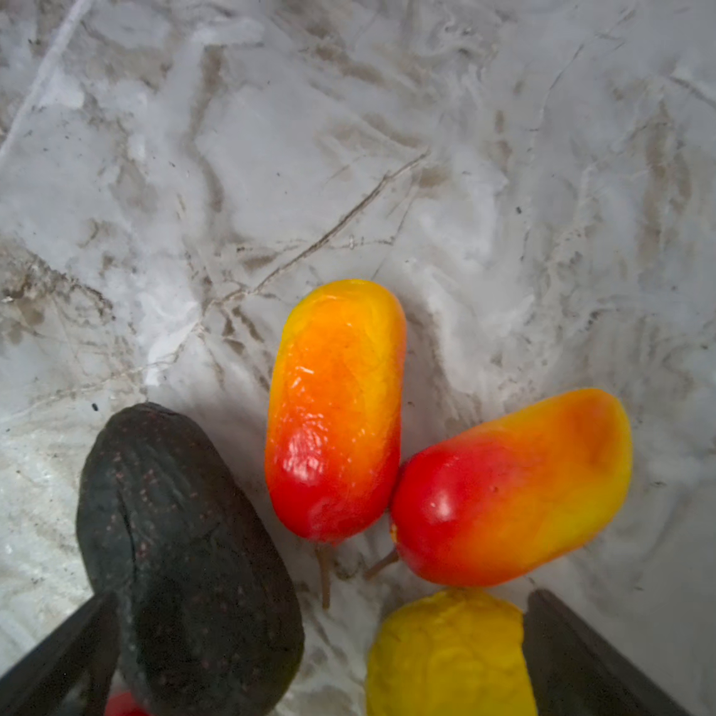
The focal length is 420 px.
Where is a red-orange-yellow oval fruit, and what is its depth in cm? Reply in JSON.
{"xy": [505, 495], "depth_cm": 12.0}
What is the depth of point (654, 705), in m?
0.063
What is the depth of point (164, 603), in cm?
10.7
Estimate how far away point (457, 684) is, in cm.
10.6
